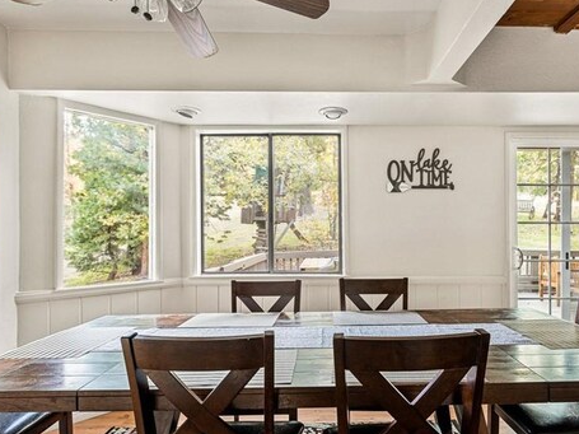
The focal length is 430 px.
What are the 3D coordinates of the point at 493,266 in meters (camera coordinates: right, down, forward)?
(1.74, 0.42, 3.49)

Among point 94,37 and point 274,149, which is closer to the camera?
point 94,37

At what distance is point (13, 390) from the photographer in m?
1.44

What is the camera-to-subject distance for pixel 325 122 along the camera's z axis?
353 cm

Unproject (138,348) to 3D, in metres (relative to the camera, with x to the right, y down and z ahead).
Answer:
(-0.43, 0.38, 1.27)

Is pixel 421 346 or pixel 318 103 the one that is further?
pixel 318 103

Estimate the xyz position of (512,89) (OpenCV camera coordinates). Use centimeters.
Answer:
(139, -79, 255)

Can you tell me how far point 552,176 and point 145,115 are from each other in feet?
11.2

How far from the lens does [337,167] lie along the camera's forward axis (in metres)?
3.67

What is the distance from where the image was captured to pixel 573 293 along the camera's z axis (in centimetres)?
348

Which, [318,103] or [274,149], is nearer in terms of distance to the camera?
[318,103]

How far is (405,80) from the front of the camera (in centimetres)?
257

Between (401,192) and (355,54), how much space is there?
1358 mm

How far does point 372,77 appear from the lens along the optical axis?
2.60 meters

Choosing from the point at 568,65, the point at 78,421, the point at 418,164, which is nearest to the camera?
the point at 568,65

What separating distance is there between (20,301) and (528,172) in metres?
3.95

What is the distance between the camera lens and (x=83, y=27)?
270 centimetres

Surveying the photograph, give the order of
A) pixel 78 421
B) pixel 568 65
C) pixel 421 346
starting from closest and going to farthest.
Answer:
pixel 421 346
pixel 568 65
pixel 78 421

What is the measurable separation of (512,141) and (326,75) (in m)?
1.92

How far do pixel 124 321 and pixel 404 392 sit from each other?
63.3 inches

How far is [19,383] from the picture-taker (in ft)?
4.91

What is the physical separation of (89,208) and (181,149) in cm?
87

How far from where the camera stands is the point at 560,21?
2.37 metres
